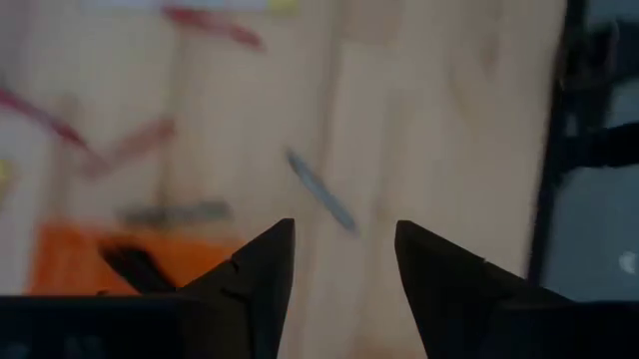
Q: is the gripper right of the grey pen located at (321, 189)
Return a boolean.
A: True
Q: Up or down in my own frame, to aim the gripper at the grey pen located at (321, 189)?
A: Go down.
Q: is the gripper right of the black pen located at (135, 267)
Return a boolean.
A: True
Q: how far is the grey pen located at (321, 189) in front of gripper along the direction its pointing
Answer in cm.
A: Around 16.5 cm to go.
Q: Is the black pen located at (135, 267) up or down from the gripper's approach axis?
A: The gripper should go down.
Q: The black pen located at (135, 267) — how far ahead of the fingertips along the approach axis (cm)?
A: Still 12.9 cm.
